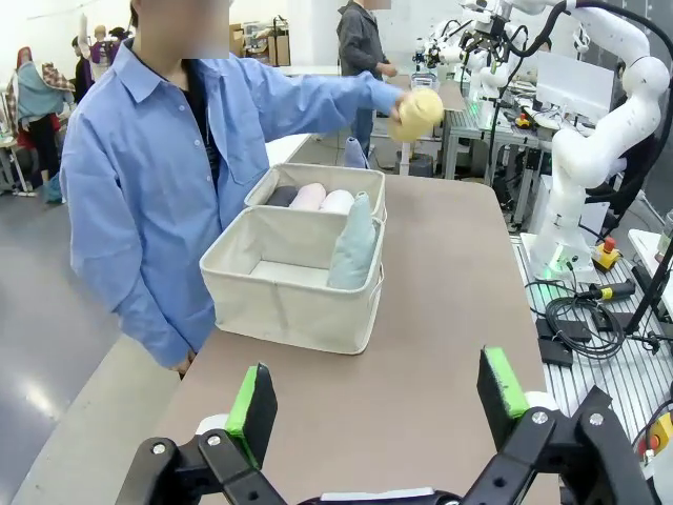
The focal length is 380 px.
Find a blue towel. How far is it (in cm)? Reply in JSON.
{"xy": [355, 242], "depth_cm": 64.1}
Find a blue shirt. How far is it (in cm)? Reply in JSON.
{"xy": [148, 213], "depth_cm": 61.1}
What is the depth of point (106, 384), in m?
1.52
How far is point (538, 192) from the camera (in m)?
2.25
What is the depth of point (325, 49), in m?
3.50
